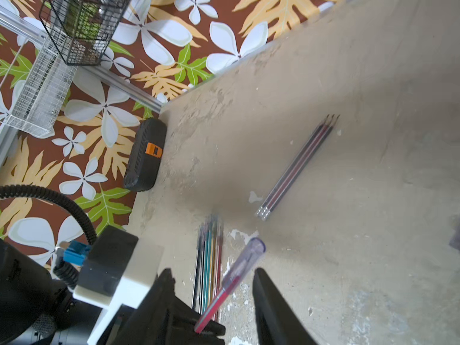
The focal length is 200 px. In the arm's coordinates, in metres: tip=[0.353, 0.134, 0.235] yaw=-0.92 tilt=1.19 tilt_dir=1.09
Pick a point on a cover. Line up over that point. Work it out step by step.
Cover: pixel (246, 260)
Going straight down, the gripper lands at: (353, 289)
Error right in the image ≈ -0.001 m
Error up in the image ≈ 0.011 m
Image right, in the arm's axes = (cos(yaw), sin(yaw)) = (cos(-0.92), sin(-0.92)) = (0.606, -0.796)
Image up, in the arm's axes = (-sin(yaw), cos(yaw)) = (0.796, 0.606)
Move = error right * image right + error up * image up = -0.001 * (0.606, -0.796) + 0.011 * (0.796, 0.606) = (0.008, 0.007) m
Goal = tip + move = (0.353, 0.134) + (0.008, 0.007) = (0.361, 0.141) m
Distance to move = sqrt(0.008^2 + 0.007^2) = 0.011 m
Lined up before the move (within 0.02 m)? 0.011 < 0.02, so yes
